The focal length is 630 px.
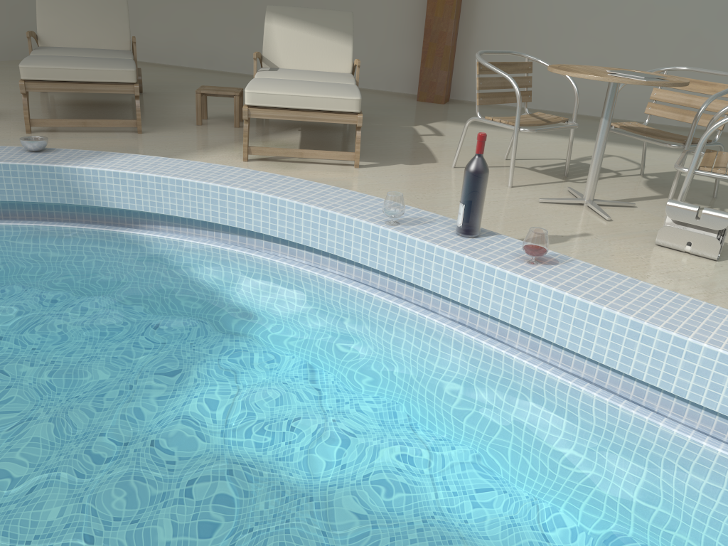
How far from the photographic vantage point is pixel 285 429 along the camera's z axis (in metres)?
1.96

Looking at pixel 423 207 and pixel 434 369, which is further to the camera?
pixel 423 207

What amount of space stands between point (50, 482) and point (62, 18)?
15.3 ft

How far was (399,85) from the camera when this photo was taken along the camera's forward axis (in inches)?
278

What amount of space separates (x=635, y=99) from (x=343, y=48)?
3219 mm

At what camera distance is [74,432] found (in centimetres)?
187

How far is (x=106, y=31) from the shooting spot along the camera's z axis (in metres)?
5.25

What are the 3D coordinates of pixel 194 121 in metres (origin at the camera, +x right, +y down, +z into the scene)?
(-1.32, -1.18, 4.90)

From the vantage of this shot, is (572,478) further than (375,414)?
No

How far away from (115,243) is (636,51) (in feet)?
17.6

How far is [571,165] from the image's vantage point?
4.47m

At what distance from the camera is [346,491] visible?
1.73m

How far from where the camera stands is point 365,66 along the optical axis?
23.3ft

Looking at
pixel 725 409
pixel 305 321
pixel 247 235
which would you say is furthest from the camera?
pixel 247 235

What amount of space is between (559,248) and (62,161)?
2.55 meters

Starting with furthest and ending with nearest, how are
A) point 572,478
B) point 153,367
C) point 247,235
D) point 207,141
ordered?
point 207,141
point 247,235
point 153,367
point 572,478

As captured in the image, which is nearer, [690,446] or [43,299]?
[690,446]

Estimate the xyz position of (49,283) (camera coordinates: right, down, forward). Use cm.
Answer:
(-137, 4, 275)

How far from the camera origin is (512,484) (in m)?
1.81

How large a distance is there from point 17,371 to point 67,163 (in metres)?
1.49

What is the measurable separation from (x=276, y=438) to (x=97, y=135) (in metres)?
3.12

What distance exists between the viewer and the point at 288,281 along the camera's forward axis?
2.95m

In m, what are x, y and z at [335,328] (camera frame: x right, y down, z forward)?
(-0.12, 0.22, 2.57)
